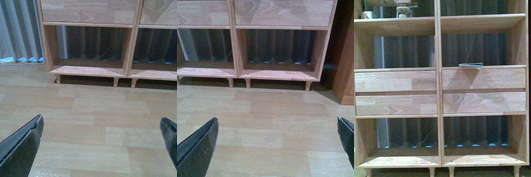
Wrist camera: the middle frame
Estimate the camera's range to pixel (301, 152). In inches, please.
26.3 inches
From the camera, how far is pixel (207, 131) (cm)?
8.4 centimeters
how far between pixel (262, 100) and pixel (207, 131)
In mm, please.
935 millimeters
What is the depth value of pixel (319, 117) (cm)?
87.5 centimeters
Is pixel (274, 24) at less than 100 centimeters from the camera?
Yes
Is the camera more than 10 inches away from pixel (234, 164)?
Yes
